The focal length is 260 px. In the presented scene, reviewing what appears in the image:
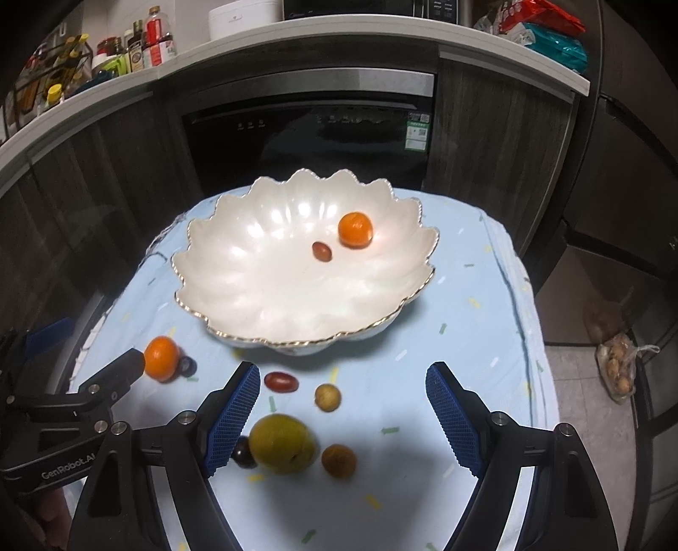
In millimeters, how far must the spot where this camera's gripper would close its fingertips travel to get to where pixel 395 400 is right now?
105

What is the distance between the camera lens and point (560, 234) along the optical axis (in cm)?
44.3

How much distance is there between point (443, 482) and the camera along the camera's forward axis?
0.153 m

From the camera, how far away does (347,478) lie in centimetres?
16.3

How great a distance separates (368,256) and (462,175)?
1.194 feet

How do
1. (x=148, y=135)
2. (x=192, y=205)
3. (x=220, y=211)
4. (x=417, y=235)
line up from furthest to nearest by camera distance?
1. (x=192, y=205)
2. (x=148, y=135)
3. (x=220, y=211)
4. (x=417, y=235)

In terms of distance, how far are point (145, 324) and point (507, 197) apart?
0.737 m

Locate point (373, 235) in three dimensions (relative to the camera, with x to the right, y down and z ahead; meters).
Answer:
(0.039, -0.075, 0.329)

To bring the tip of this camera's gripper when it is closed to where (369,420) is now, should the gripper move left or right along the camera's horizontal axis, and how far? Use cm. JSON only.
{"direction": "right", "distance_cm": 2.1}

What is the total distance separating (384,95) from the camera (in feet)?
1.293

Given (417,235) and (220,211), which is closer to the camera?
(417,235)

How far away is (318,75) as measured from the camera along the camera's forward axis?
0.373 m

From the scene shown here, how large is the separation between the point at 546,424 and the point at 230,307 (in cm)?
34.3

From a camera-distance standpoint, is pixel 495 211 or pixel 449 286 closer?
pixel 449 286

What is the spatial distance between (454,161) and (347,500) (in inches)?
23.41

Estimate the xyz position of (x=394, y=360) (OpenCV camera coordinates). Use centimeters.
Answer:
(4.8, 6.2, 23.2)

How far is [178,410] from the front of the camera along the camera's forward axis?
0.637 feet

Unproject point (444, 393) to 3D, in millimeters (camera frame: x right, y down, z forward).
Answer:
(40, 40, 92)

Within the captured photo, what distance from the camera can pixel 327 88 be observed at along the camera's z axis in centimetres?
39.4

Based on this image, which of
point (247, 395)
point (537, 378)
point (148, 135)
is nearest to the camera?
point (247, 395)

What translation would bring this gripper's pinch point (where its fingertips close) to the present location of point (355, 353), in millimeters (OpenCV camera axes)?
(11, 20, 109)

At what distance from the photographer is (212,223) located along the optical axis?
29.7 centimetres

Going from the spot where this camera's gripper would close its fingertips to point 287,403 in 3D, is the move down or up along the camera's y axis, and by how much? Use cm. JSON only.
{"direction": "down", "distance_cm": 5.9}

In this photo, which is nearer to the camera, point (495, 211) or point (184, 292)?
point (184, 292)

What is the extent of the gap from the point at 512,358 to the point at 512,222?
1.597 feet

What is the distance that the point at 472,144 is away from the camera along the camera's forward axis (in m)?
0.430

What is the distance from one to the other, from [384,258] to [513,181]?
1.428 feet
